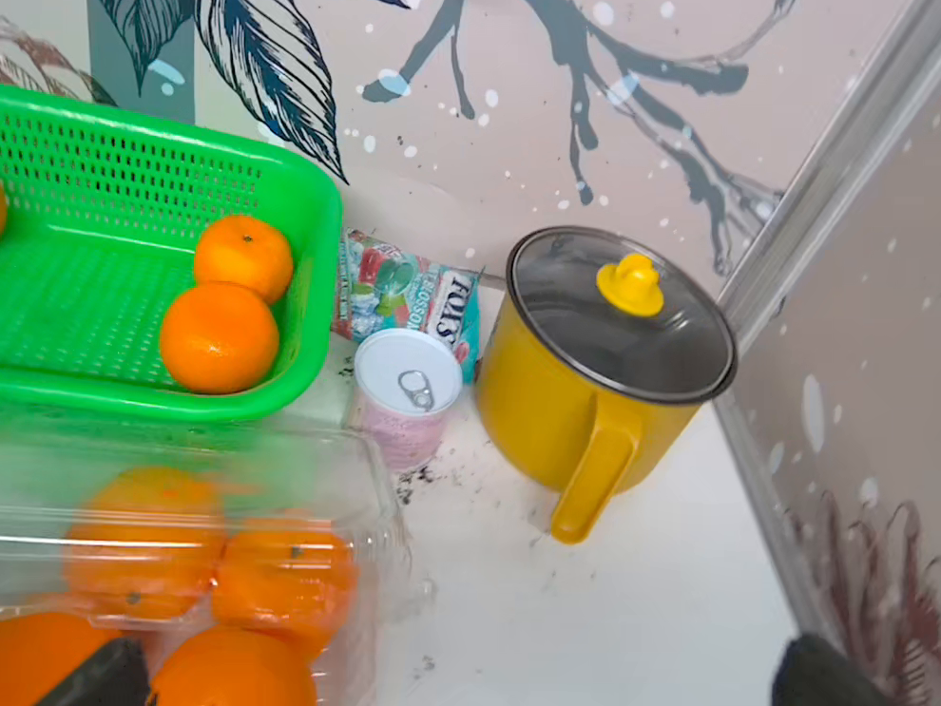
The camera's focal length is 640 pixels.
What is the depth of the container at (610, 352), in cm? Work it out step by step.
Actual size: about 14.3 cm
Edges: (504, 301), (668, 448)
Size in the image = sqrt((668 - 504)^2 + (448 - 301)^2) = 220 px
Depth = focal length * actual size / size in the image = 640 * 14.3 / 220 = 41.6 cm
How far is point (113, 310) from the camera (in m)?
0.478
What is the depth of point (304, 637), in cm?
31.7
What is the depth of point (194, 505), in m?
0.328
